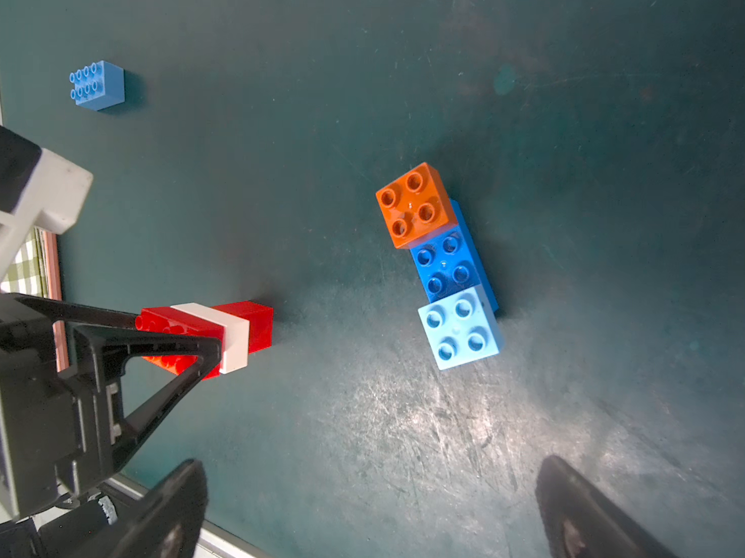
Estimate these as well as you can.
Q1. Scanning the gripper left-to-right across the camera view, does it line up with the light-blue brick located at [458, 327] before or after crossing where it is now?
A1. after

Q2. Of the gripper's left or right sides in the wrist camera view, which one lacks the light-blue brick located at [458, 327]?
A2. left

